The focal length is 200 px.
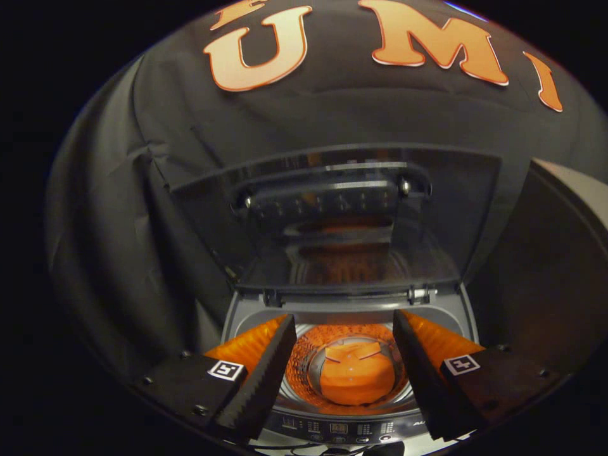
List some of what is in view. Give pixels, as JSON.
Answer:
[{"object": "orange folded garment", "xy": [358, 373]}, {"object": "perforated metal drum", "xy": [305, 361]}, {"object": "raised dark transparent lid", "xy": [337, 218]}]

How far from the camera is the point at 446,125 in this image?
0.341 m

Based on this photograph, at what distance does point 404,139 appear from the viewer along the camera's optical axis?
409mm

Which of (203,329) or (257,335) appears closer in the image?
(257,335)

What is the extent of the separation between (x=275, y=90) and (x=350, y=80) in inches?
7.29

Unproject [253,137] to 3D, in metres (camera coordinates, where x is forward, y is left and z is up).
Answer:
(0.513, 0.154, 0.289)

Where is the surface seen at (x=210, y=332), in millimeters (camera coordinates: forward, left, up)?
(484, 300, -349)

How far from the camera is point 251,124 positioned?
48.3 centimetres

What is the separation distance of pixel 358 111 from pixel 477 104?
31.5 centimetres

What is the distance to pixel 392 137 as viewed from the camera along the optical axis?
16.46 inches

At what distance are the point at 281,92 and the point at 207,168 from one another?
0.372 m

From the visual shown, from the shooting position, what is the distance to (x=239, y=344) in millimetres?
100

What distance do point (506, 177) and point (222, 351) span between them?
730 millimetres

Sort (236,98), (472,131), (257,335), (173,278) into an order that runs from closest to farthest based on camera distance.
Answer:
(257,335) < (472,131) < (236,98) < (173,278)

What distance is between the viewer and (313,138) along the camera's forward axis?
0.478 meters

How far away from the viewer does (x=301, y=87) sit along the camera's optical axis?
37.6 centimetres

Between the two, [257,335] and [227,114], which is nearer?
[257,335]

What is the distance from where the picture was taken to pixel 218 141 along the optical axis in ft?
1.780
